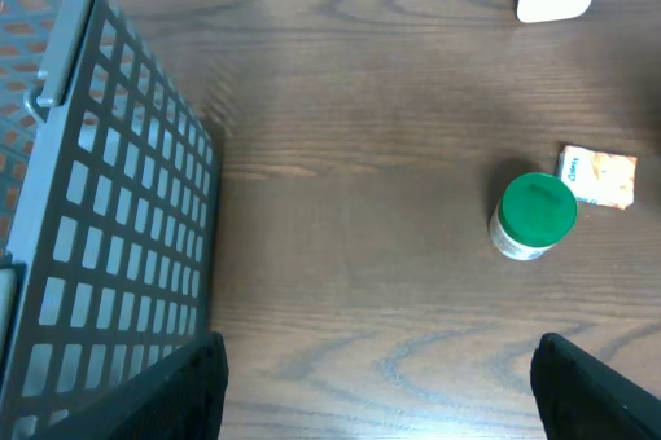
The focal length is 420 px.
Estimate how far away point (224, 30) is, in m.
0.582
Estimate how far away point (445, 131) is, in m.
0.499
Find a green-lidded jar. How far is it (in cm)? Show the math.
Position in the image: (535, 212)
Edges: (506, 191), (557, 242)
Apparent span = √((557 - 506)² + (242 - 191)²) = 72 px
Actual span ≈ 6.2 cm
Distance = focal length · actual span / apparent span = 420 · 6.2 / 72 = 36.2 cm
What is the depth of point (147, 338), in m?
0.324
